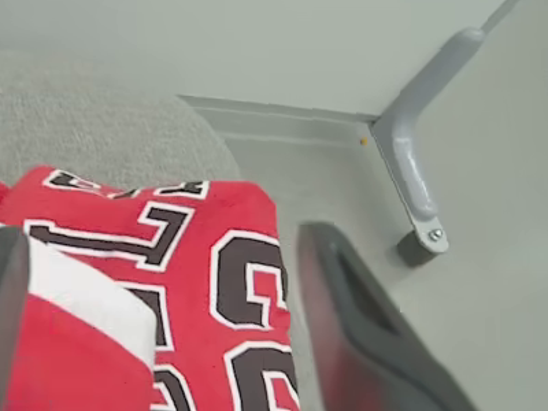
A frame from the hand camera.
Prompt: depth check: the surface at column 113, row 202 beyond the surface at column 15, row 162?
Response: No.

Prompt: What depth would a depth sensor at the camera report for the surface at column 256, row 336, in inches? Tell me briefly.
Response: Close to 9.7 inches.

Prompt: How far does the camera sit from the surface at column 25, row 210, in inches? Answer in a sentence.
Response: That's 8.7 inches.

Prompt: Estimate how far from the lens the surface at column 237, row 396 is. (in inches) Answer in a sentence.
Response: It's about 9.1 inches away.

Prompt: The surface at column 123, row 245 is how far from the camera, in inches? Tell me briefly.
Response: Somewhere near 9.3 inches.

